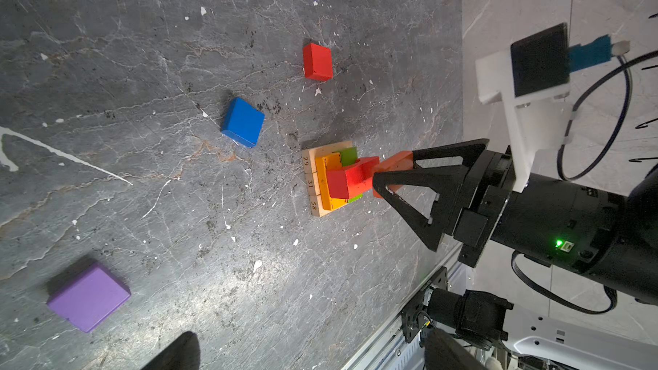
Question: Plotting raw top-origin pixel (x, y) centers on a standard y-up chart, which point sits nearer the chart's top, the red cube @ (317, 55) or the purple cube @ (94, 294)? Return JSON.
Answer: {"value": "the purple cube"}

Question: Compared with the red cube @ (317, 55), does the purple cube @ (94, 294) need the focus ring turned more toward infinity? Return JSON.
Answer: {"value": "no"}

Question: From the camera's perspective, if the gripper moves sideways to knock the purple cube @ (94, 294) aside, is the gripper side closest to the purple cube @ (94, 294) its right or left? Return JSON.
Answer: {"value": "left"}

Question: Looking at a see-through print of this image from behind, is the purple cube @ (94, 294) to the left or right of the red cube @ (317, 55)? Return JSON.
Answer: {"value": "right"}

Question: If detections are sorted by top-left-origin y in descending order, which comes first, the purple cube @ (94, 294) or the blue wooden cube @ (242, 124)? Return JSON.
Answer: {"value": "the purple cube"}

